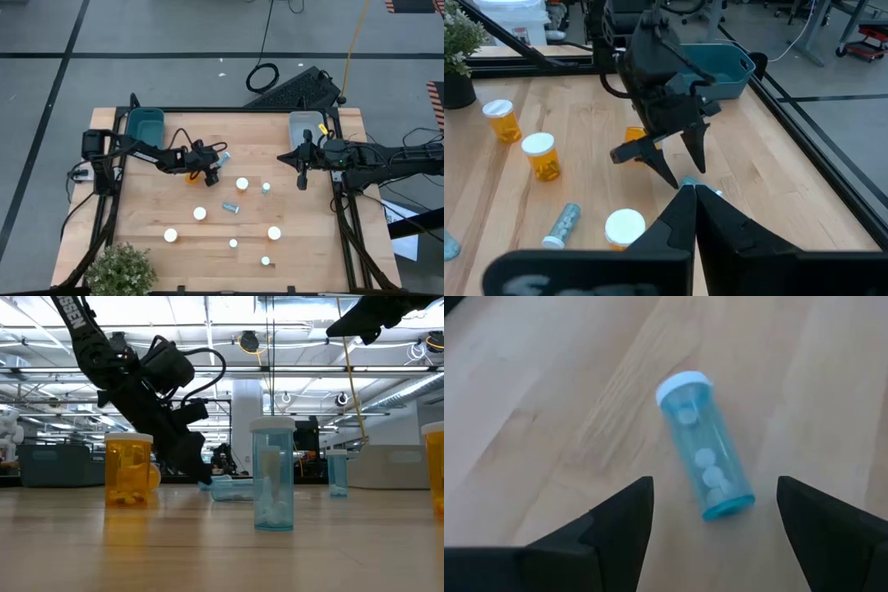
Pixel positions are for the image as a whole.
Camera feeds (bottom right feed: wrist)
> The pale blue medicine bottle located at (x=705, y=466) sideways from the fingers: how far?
0.5 centimeters left
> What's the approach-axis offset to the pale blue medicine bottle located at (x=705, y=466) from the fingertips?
About 0.7 centimeters
